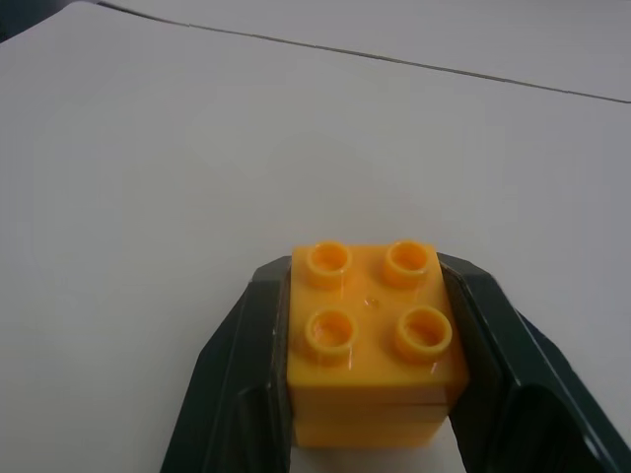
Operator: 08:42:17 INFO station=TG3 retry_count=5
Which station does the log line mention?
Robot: TG3
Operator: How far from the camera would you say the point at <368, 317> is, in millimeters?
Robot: Maybe 74 mm.
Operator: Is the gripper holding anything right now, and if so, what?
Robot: Yes, it has an orange-yellow toy building block between its dark fingers.
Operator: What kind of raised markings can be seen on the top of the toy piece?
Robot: Four round, hollow studs
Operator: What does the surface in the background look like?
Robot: Plain, pale grey-white surface
